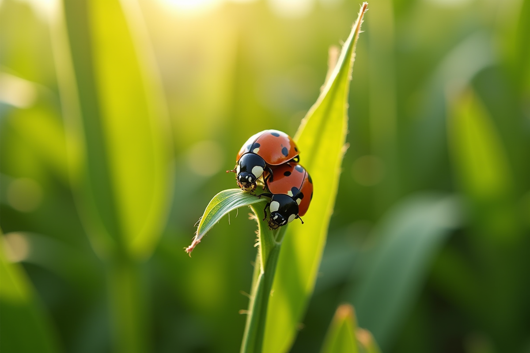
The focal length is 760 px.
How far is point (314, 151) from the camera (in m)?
0.081
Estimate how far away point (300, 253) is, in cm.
8.4
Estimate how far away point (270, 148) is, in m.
0.082
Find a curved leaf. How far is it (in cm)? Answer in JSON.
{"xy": [222, 210], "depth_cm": 6.5}
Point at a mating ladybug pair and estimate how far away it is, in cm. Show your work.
Pixel: (275, 175)
Endpoints: (254, 135), (302, 223)
Span in the image = sqrt((302 - 254)^2 + (223 - 135)^2) = 100 px
True span ≈ 1.1 cm
Distance from the camera = focal length * true span / span in the image = 760 * 1.1 / 100 = 8.4 cm
